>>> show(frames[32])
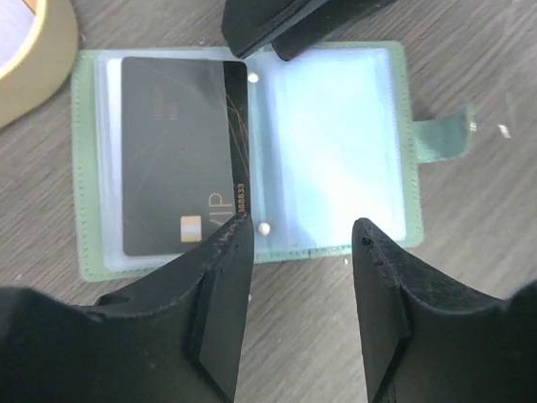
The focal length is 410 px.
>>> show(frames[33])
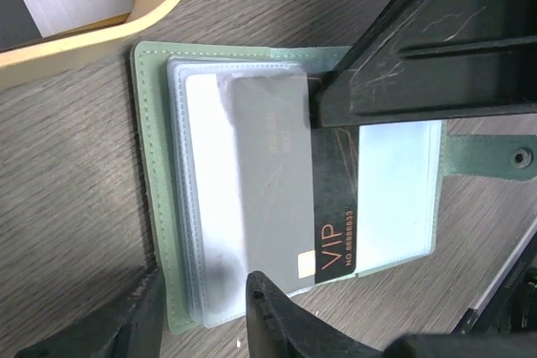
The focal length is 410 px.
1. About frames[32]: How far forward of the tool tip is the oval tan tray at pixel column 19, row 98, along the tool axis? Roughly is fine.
4cm
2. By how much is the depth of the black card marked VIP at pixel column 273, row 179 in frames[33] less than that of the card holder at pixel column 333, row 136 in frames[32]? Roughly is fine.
4cm
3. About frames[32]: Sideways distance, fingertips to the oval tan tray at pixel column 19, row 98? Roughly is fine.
left by 11cm
